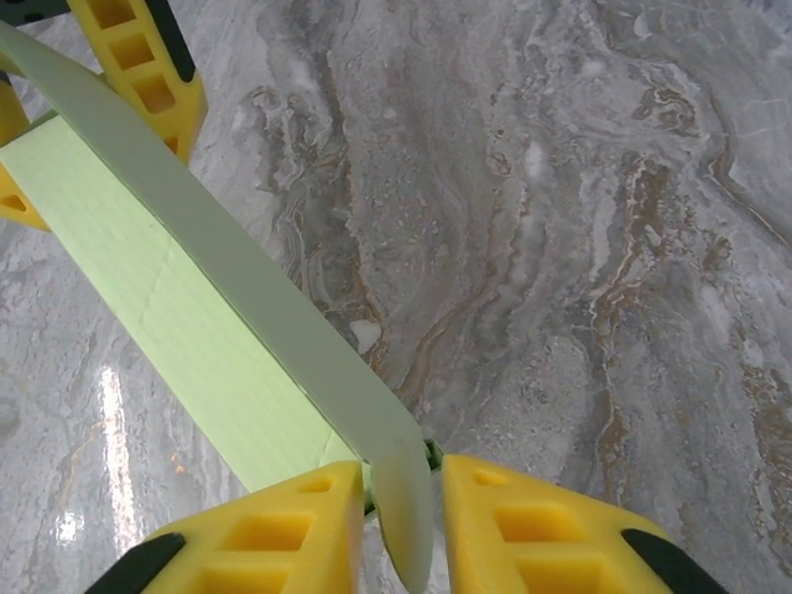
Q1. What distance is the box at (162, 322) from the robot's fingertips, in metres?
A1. 0.070 m

